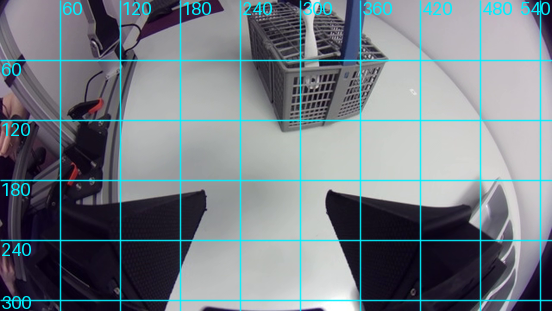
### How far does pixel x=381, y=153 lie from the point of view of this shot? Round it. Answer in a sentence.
The camera sees pixel x=381, y=153 at a depth of 11 inches.

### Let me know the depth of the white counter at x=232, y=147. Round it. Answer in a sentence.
From the look of it, the white counter at x=232, y=147 is 11 inches from the camera.

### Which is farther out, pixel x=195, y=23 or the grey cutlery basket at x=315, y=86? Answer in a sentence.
Of pixel x=195, y=23 and the grey cutlery basket at x=315, y=86, the one farther from the camera is pixel x=195, y=23.

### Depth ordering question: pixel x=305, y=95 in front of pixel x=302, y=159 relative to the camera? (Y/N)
Y

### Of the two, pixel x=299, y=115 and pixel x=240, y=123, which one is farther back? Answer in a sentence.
Seen from the camera, of pixel x=299, y=115 and pixel x=240, y=123 the further one is pixel x=240, y=123.

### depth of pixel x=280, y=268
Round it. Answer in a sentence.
The distance from the camera to pixel x=280, y=268 is 8 inches.

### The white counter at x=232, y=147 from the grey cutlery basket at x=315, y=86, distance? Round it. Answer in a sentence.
The estimated distance from the grey cutlery basket at x=315, y=86 to the white counter at x=232, y=147 is 6 inches.

